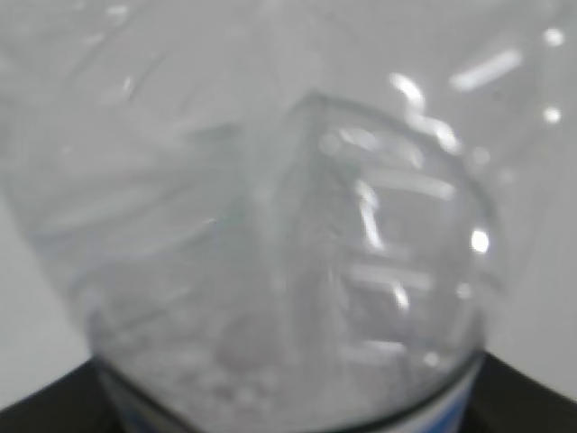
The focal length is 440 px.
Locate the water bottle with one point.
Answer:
[297, 234]

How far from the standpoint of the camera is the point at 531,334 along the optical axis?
227 mm
